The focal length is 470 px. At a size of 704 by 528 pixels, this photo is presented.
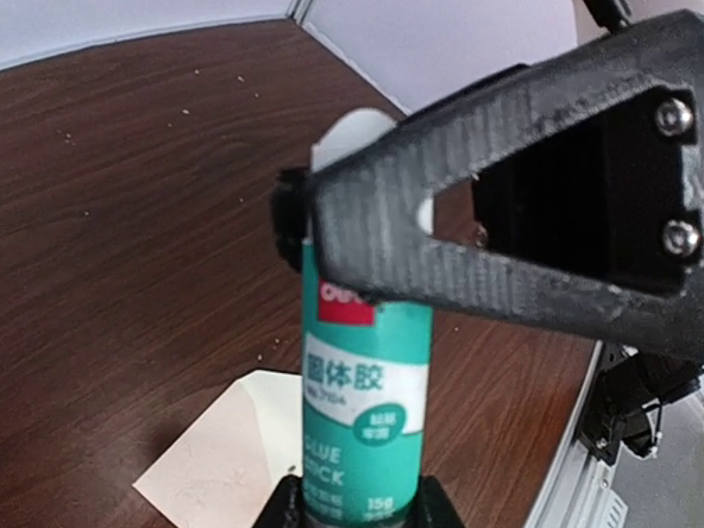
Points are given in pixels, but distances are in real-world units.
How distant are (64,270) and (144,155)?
150 mm

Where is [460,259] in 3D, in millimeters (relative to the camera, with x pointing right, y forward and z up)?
(16, 66, 1)

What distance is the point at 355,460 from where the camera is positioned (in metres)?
0.074

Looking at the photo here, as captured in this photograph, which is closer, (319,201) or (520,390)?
(319,201)

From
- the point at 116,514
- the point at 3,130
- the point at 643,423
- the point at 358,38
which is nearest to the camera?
the point at 116,514

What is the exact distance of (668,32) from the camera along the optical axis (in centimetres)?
6.1

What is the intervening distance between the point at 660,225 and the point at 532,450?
417 mm

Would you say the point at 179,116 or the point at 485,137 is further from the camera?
the point at 179,116

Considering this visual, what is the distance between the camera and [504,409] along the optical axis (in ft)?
1.432

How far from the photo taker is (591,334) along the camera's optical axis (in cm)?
7.0

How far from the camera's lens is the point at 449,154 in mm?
64

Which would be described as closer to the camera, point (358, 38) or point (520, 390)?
point (520, 390)

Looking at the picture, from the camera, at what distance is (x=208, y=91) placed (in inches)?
20.39

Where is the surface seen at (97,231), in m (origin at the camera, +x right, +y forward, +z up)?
(-0.211, 0.350, 0.026)

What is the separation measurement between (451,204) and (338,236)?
21.90 inches

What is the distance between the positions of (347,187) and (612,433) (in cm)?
54.5

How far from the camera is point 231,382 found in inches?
13.18

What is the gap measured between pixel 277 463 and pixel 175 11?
0.596 meters

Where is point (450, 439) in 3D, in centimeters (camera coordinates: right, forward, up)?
(8.6, 38.9, -15.4)

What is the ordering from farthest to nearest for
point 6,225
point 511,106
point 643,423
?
point 643,423 → point 6,225 → point 511,106

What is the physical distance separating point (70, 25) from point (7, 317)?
0.387m

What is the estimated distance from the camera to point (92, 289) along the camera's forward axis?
1.057 feet

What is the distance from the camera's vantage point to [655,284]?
7.5 centimetres
